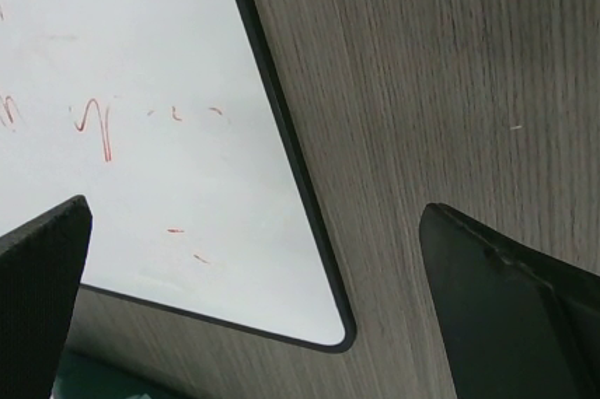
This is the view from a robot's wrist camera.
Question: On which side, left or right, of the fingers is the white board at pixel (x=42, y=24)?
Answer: Left.

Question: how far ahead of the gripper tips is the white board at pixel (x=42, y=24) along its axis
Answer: 6.4 in.

